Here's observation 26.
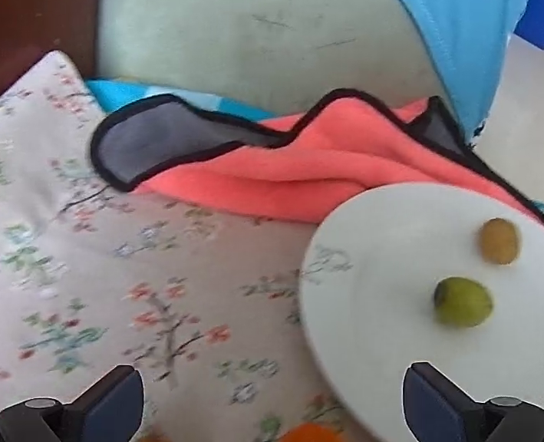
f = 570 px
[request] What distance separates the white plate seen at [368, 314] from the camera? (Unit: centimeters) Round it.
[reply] about 30 centimeters
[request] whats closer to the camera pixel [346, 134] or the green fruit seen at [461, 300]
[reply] the green fruit seen at [461, 300]
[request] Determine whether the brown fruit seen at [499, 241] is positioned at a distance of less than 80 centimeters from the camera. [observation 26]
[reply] yes
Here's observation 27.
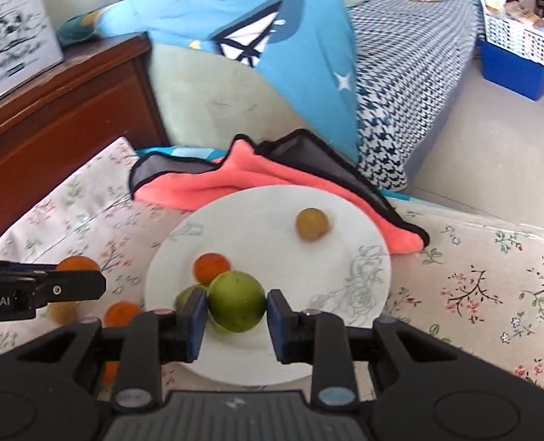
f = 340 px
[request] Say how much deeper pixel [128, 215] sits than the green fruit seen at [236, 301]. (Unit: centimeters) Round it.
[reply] about 25 centimeters
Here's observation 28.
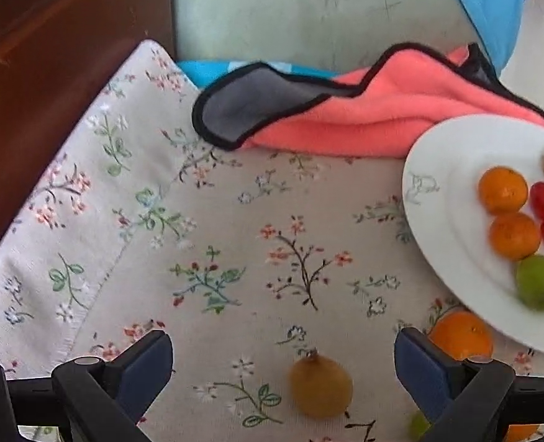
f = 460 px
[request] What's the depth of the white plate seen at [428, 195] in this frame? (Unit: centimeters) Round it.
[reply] about 28 centimeters
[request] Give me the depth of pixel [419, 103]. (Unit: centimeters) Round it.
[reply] about 32 centimeters
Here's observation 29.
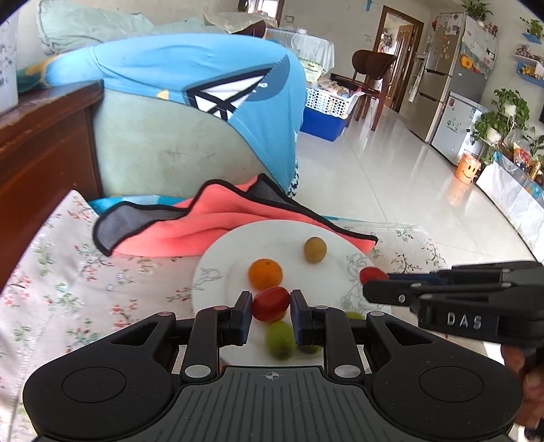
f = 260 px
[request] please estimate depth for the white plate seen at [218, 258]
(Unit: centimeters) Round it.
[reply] about 26 centimeters
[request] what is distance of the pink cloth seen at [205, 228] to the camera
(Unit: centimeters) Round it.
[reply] about 29 centimeters
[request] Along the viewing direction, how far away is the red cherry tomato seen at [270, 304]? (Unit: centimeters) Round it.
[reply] about 14 centimeters
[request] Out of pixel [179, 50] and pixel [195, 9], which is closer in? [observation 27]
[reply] pixel [195, 9]
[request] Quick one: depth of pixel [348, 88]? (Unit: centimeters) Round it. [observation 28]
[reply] about 36 centimeters
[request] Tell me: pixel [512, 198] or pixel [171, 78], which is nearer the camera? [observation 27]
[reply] pixel [171, 78]
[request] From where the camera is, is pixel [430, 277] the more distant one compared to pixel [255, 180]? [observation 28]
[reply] no
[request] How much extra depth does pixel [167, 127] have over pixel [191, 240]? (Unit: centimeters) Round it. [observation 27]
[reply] about 22 centimeters
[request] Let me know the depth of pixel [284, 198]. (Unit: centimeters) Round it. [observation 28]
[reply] about 29 centimeters
